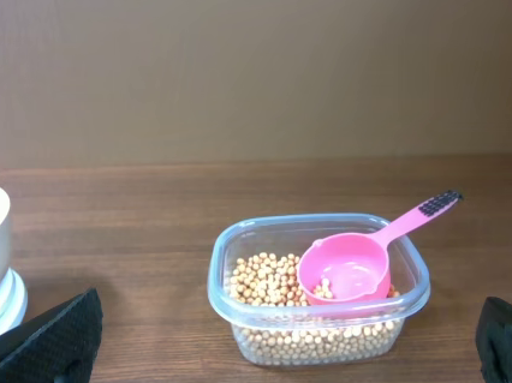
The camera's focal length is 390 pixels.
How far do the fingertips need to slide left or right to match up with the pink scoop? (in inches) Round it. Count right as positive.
+2
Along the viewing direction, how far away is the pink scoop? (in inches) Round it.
13
